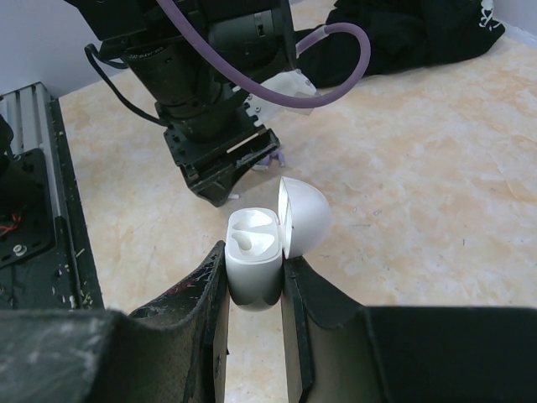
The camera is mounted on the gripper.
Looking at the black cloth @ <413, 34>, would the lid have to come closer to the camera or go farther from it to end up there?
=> farther
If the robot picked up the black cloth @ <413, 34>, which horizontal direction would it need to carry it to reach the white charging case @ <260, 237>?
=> left
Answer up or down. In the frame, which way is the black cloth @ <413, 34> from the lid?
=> up
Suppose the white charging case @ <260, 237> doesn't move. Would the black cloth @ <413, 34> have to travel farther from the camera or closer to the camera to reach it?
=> closer
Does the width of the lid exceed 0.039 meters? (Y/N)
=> N
